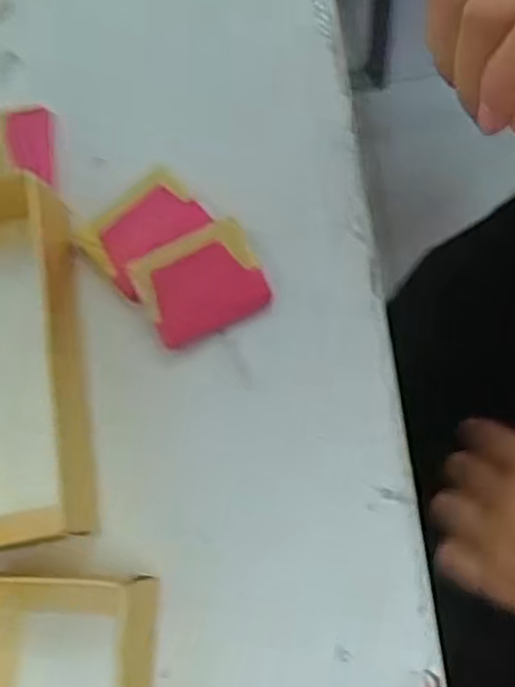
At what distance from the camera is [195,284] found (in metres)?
0.262

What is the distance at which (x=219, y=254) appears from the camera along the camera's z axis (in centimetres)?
26.1

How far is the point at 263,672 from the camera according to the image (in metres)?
0.238

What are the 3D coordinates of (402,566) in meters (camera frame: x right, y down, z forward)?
(0.046, 0.070, 0.236)

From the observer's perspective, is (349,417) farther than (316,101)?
No

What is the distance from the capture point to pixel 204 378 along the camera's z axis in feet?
0.865

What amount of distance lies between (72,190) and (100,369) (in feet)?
0.221

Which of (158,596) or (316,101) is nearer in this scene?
(158,596)

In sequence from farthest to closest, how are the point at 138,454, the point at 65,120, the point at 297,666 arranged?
the point at 65,120 > the point at 138,454 > the point at 297,666

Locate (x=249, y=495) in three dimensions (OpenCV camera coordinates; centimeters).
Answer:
(-0.2, 4.9, 25.2)

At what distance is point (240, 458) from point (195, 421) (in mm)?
20

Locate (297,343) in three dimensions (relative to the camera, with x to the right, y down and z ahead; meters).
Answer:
(0.014, 0.000, 0.259)

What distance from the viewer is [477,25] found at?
0.214 m

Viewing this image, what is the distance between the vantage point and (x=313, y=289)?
0.851 feet

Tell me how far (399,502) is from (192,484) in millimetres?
67

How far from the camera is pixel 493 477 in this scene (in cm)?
33.3

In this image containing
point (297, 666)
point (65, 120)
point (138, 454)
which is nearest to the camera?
point (297, 666)

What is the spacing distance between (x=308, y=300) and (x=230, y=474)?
0.207ft

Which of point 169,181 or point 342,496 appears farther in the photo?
point 169,181

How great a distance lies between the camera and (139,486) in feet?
0.847

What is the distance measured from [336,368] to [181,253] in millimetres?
64

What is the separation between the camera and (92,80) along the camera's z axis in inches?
11.93

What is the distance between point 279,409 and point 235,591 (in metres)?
0.059
